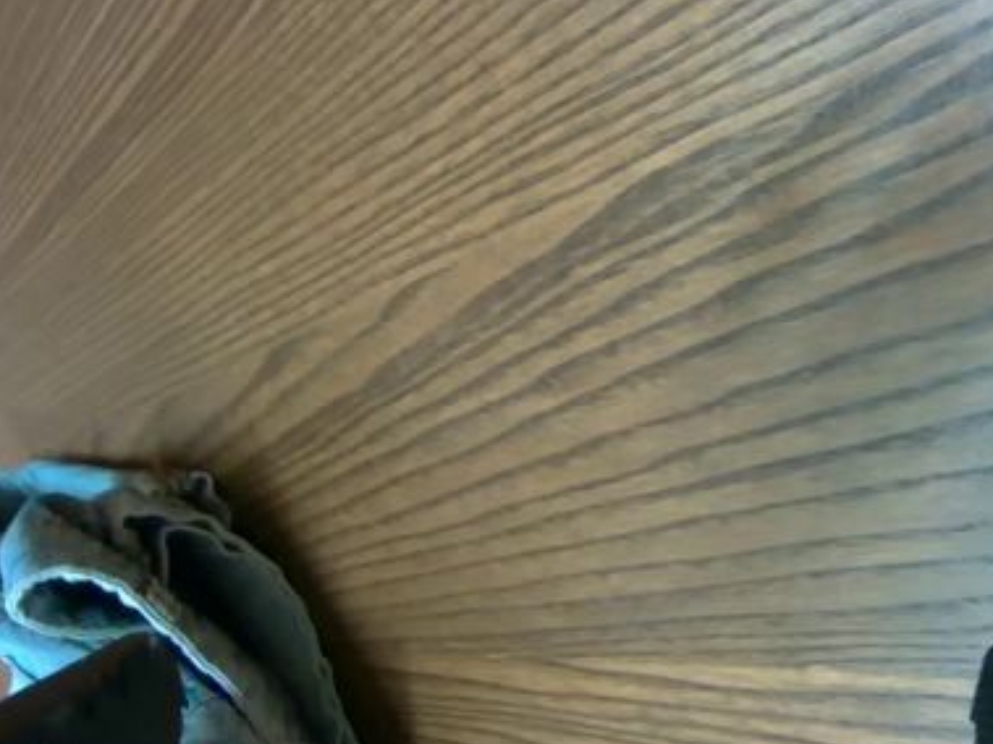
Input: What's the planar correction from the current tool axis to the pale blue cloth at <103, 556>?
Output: 0.169m left and 0.113m down
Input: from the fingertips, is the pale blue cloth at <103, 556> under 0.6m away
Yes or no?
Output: yes
